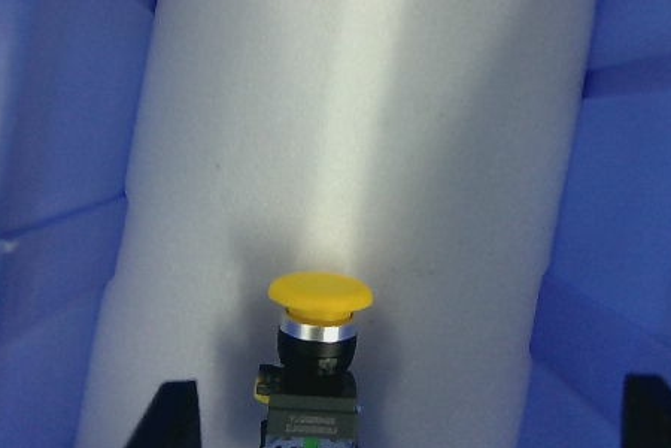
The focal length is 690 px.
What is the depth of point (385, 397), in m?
0.313
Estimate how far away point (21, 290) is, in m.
0.220
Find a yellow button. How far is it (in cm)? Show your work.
Pixel: (318, 299)
Endpoints: (272, 299), (372, 299)
Size in the image = 372 - 272 = 100 px
Actual size ~ 4.1 cm
Distance = focal length * actual size / size in the image = 690 * 4.1 / 100 = 28.3 cm
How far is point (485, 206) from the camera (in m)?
0.316
